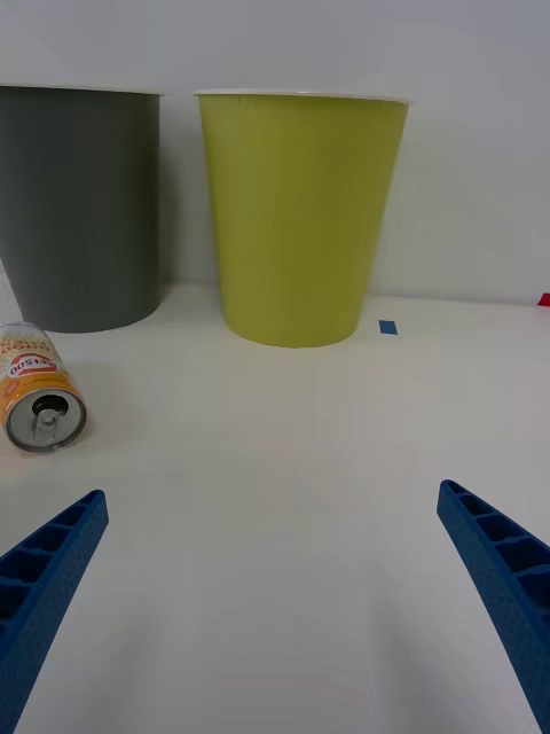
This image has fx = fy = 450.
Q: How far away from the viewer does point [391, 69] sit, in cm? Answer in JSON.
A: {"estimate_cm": 48.3}
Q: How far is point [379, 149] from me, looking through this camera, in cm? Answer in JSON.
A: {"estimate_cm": 38.3}
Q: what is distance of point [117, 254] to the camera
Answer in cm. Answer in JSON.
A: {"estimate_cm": 45.5}
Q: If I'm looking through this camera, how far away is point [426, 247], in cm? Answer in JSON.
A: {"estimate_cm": 58.3}
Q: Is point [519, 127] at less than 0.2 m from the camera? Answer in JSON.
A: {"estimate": false}
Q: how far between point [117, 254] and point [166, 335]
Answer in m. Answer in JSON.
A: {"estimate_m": 0.096}
